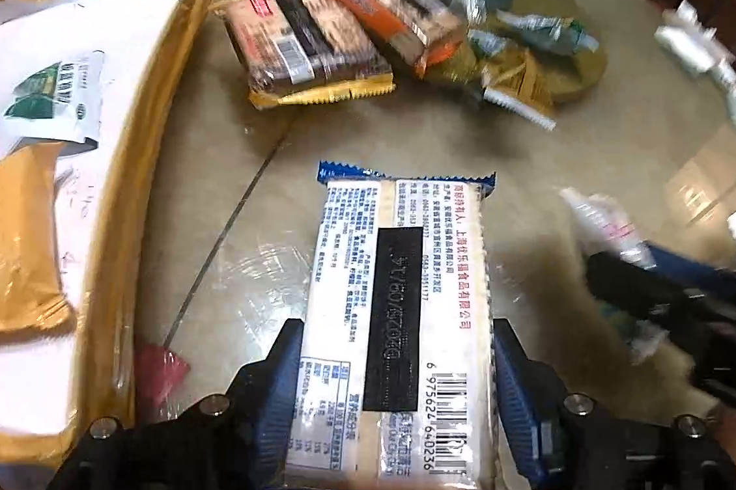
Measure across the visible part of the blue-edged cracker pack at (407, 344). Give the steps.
Physical size: about 5.3 cm
Edges: (303, 336), (492, 352)
Size in pixels = sqrt((492 - 303)^2 + (352 - 336)^2) = 190 px
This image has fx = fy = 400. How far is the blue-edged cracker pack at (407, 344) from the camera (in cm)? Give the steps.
Distance from the camera = focal length * physical size / size in pixels = 400 * 5.3 / 190 = 11.2 cm
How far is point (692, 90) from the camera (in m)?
0.425
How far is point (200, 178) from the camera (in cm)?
19.7
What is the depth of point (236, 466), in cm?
6.8
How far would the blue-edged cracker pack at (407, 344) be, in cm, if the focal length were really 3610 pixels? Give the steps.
Distance from the camera = focal length * physical size / size in pixels = 3610 * 5.3 / 190 = 100.7 cm
